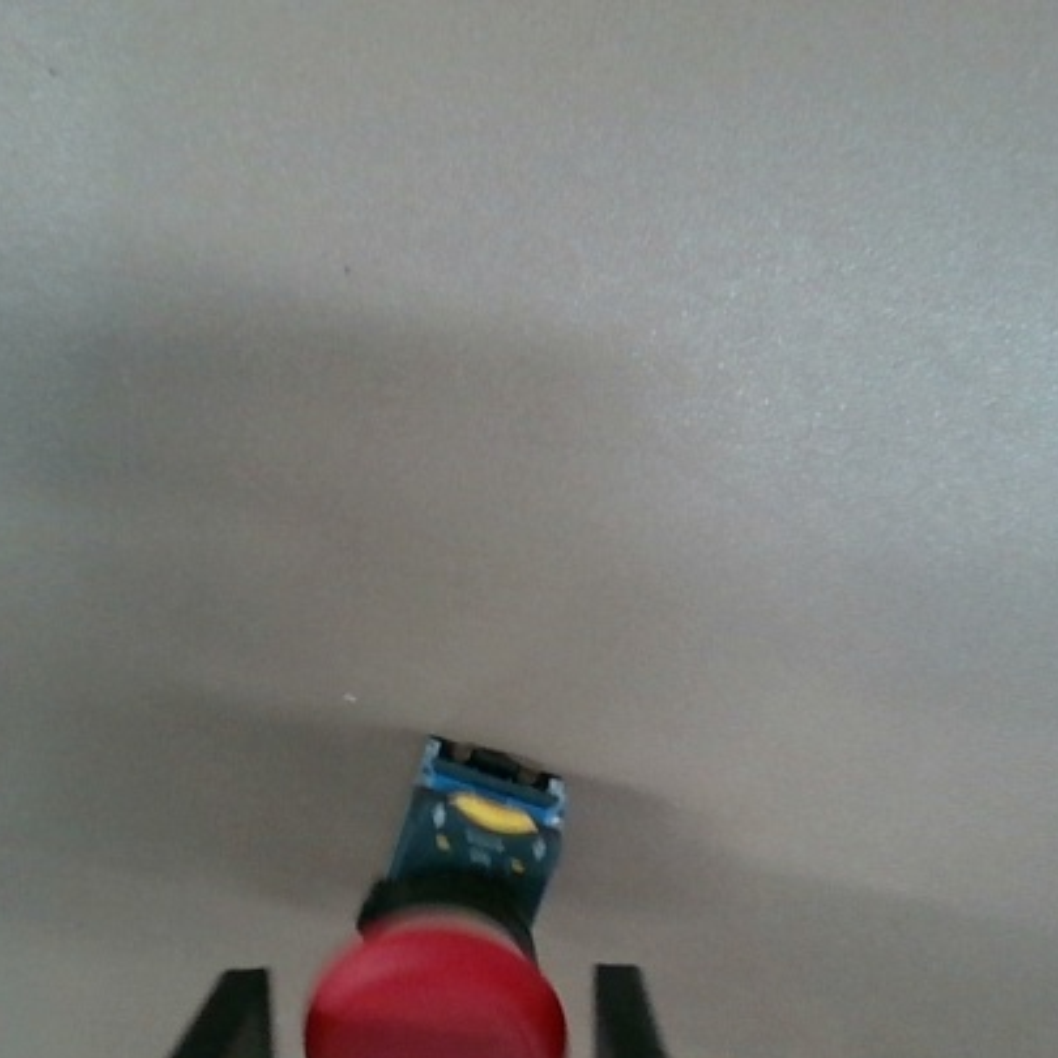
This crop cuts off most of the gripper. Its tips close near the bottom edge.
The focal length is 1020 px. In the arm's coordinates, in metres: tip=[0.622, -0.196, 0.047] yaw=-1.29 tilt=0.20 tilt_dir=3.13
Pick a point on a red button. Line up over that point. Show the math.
Red button: at (432, 1038)
Where the gripper would land: (433, 1021)
Offset right in the picture ≈ 0.002 m
Offset up in the picture ≈ 0.012 m
Picture right, in the arm's axes = (cos(yaw), sin(yaw)) = (cos(-1.29), sin(-1.29)) = (0.277, -0.961)
Picture up, in the arm's axes = (-sin(yaw), cos(yaw)) = (0.961, 0.277)
Move = offset right · picture right + offset up · picture up = 0.002 · (0.277, -0.961) + 0.012 · (0.961, 0.277) = (0.012, 0.001) m
Goal = tip + move = (0.622, -0.196) + (0.012, 0.001) = (0.634, -0.195) m
Length of the move = √(0.012² + 0.001²) = 0.012 m
Already lined up (within 0.02 m)? 0.012 < 0.02, so yes
